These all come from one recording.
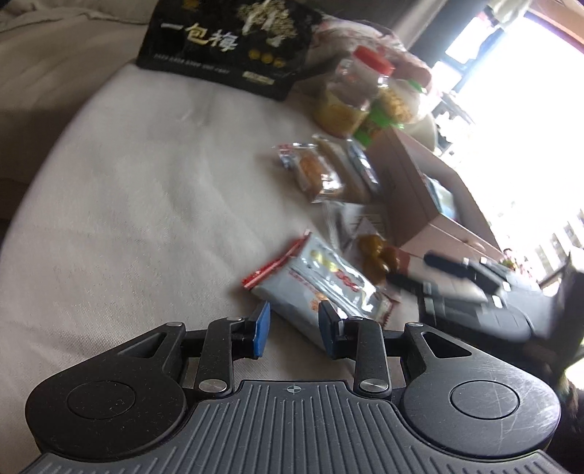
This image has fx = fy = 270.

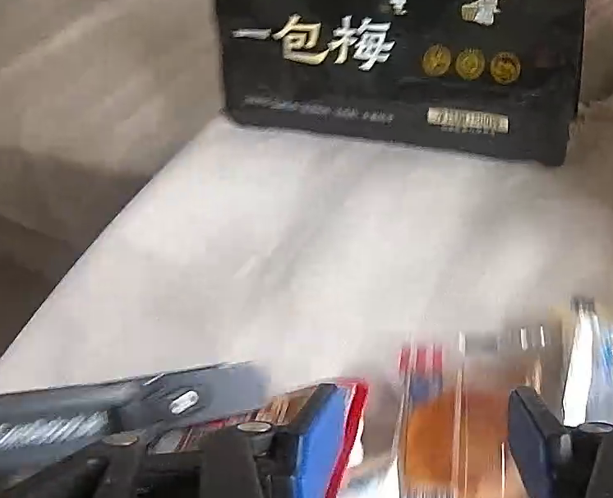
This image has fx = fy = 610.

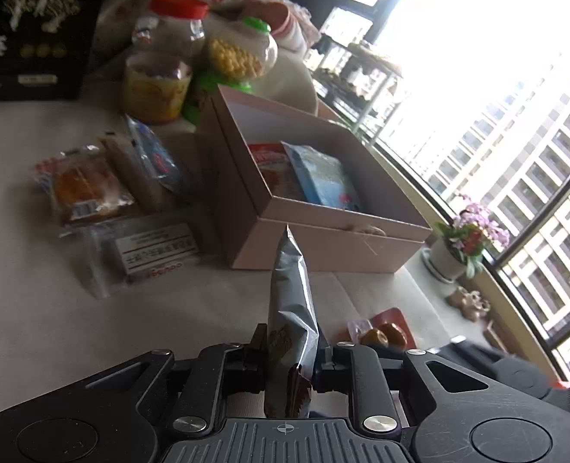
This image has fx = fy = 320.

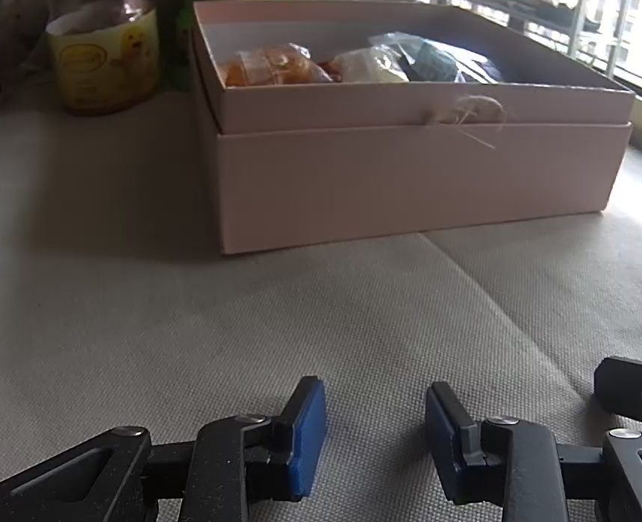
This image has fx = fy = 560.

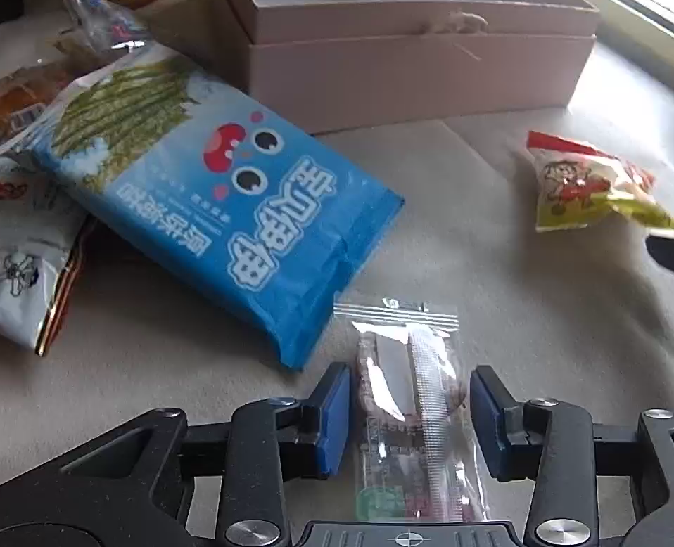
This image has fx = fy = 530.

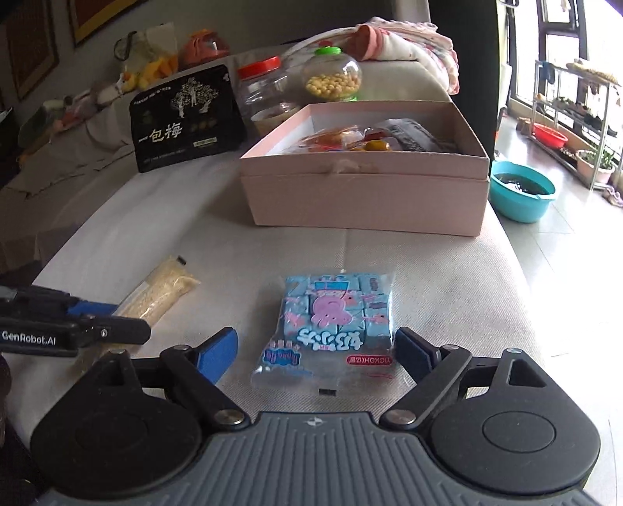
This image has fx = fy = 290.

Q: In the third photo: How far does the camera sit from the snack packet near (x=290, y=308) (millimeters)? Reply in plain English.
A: The snack packet near (x=290, y=308) sits about 103 mm away.
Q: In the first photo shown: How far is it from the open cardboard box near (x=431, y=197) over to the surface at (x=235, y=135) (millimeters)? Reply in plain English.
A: I get 228 mm.
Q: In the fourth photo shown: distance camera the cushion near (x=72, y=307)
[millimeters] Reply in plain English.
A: Maybe 196 mm.
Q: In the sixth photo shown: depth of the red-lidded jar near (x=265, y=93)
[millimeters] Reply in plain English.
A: The depth is 373 mm.
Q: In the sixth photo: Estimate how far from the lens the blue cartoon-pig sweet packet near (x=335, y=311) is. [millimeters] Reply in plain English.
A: Maybe 142 mm.
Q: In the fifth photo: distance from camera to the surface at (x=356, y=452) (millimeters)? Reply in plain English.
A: That's 141 mm.
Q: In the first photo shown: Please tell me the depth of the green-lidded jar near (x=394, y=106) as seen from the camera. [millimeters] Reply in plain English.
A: Depth: 391 mm.
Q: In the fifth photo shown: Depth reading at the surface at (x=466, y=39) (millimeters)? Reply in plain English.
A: Around 233 mm.
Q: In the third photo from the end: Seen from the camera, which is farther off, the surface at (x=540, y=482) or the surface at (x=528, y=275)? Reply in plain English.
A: Looks like the surface at (x=528, y=275).
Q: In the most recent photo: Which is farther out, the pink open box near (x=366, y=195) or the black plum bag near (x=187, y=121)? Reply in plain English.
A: I think the black plum bag.
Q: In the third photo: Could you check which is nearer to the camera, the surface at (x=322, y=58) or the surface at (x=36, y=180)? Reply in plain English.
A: The surface at (x=36, y=180) is in front.
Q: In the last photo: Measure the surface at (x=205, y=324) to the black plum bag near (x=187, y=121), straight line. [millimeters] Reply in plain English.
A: Roughly 432 mm.
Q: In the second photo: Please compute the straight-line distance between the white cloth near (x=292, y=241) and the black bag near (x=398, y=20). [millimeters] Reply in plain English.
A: Approximately 140 mm.
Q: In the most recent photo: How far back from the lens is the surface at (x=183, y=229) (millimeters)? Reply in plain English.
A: Depth: 297 mm.
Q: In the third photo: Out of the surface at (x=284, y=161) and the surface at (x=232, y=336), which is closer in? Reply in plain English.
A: That would be the surface at (x=232, y=336).
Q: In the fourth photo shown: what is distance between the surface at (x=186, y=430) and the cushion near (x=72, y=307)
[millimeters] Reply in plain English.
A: Looks like 75 mm.
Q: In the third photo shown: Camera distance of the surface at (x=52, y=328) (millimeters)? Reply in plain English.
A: Roughly 138 mm.
